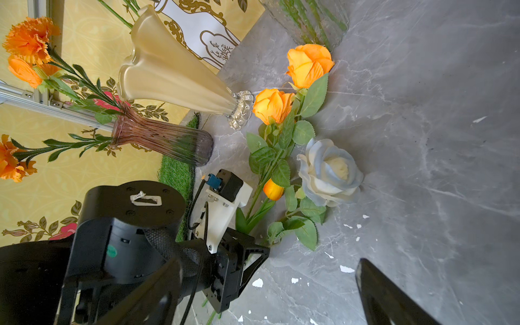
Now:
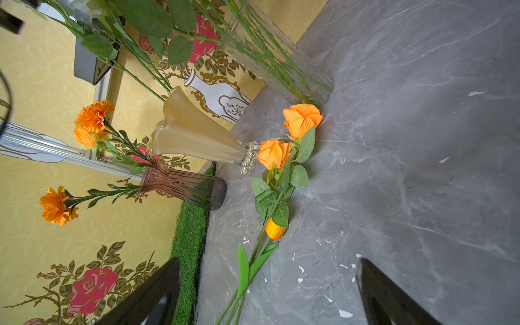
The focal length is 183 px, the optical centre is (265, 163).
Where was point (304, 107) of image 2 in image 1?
[314, 49]
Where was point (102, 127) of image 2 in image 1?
[47, 57]
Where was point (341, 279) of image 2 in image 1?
[344, 238]
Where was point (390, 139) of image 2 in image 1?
[415, 92]
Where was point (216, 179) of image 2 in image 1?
[201, 133]
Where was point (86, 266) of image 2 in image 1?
[60, 222]
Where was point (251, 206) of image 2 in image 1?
[243, 163]
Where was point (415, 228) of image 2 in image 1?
[433, 191]
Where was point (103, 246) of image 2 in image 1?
[77, 202]
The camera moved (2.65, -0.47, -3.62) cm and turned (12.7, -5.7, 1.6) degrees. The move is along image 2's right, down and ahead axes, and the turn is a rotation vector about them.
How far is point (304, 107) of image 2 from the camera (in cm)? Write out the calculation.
In image 1: (314, 49)
Lens distortion: small, but non-square pixels can throw off triangulation
Depth by eye: about 32.5 cm
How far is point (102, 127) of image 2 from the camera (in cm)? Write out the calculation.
In image 1: (47, 57)
Lens distortion: small, but non-square pixels can throw off triangulation
Depth by eye: about 37.2 cm
